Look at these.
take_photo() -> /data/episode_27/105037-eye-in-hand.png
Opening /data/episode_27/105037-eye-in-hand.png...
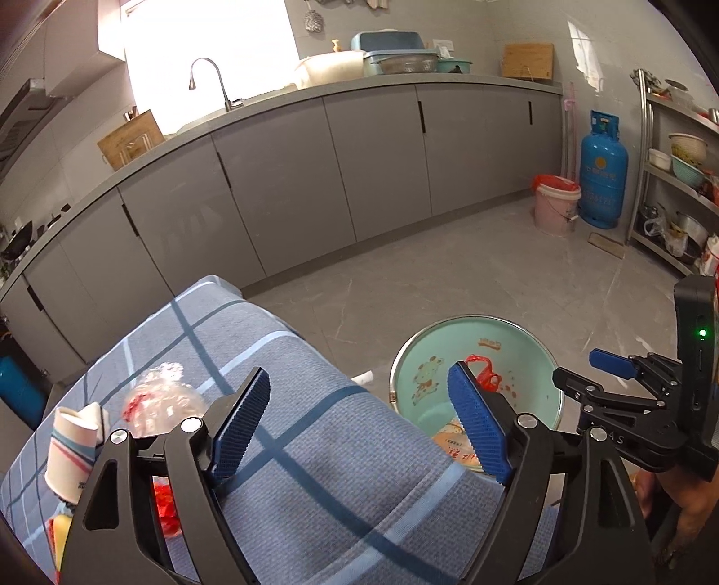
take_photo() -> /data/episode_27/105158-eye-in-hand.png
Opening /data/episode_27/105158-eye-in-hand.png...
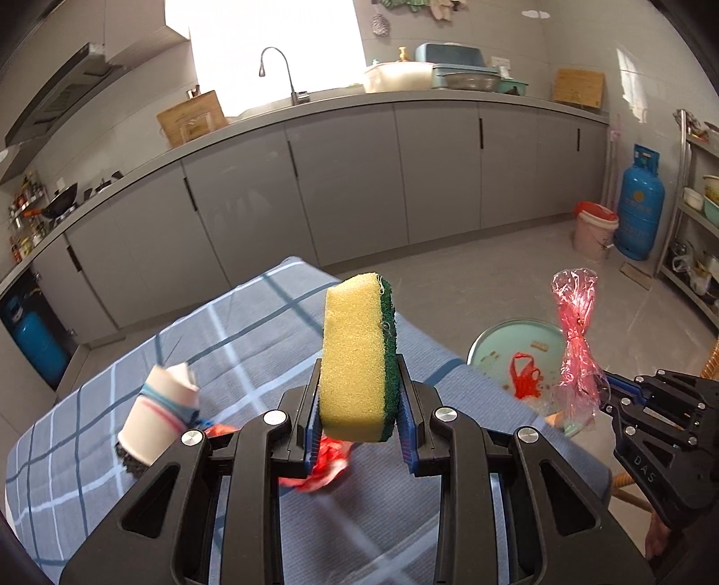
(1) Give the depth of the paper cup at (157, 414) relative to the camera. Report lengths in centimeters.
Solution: It's 17.9cm away.
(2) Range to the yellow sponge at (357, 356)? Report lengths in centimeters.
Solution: The camera is 10.0cm from the yellow sponge at (357, 356).
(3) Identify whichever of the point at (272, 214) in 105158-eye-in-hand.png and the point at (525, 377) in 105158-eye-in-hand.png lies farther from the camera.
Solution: Probably the point at (272, 214) in 105158-eye-in-hand.png.
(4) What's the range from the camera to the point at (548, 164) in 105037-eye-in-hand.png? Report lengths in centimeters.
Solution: Around 137.0cm.
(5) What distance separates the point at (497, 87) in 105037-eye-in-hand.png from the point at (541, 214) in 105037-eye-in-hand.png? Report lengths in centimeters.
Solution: Roughly 70.3cm.
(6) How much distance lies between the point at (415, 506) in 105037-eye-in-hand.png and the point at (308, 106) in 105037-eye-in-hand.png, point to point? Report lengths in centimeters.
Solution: It comes to 109.4cm.
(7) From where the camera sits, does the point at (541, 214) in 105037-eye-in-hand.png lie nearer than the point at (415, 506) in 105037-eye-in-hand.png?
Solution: nope
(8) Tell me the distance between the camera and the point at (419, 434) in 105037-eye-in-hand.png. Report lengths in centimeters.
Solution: 17.6cm.
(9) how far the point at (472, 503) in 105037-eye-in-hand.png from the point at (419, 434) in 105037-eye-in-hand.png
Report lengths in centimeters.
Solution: It's about 6.6cm.
